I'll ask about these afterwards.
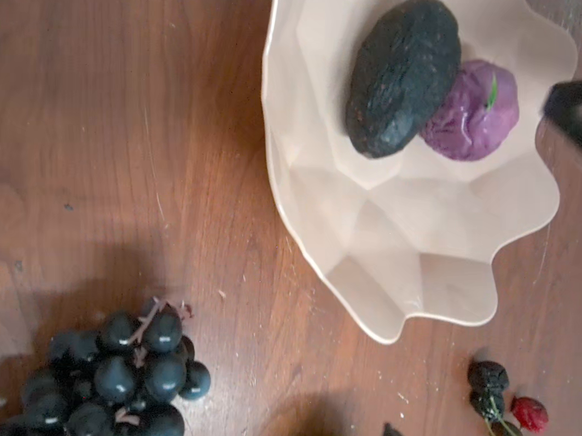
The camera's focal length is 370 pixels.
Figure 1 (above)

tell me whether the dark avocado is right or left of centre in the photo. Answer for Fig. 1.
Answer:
Right
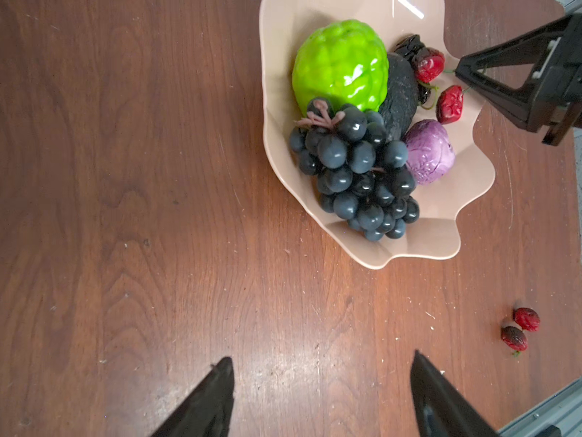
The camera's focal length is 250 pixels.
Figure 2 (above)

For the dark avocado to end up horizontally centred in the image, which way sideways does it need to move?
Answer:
Left
